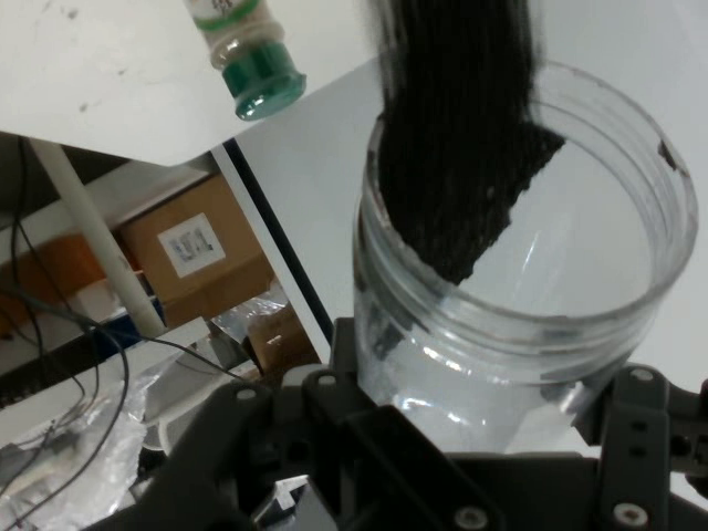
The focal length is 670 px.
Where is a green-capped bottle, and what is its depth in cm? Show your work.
Position in the image: (247, 54)
Edge pixels: (212, 65), (282, 31)
Span in pixels = √((282 − 212)² + (65 − 31)²) = 78 px
Actual span ≈ 3.7 cm
Depth = focal length × actual span / span in pixels = 670 × 3.7 / 78 = 31.8 cm
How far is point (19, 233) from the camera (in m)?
1.138
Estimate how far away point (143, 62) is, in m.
0.462
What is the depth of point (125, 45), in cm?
42.6
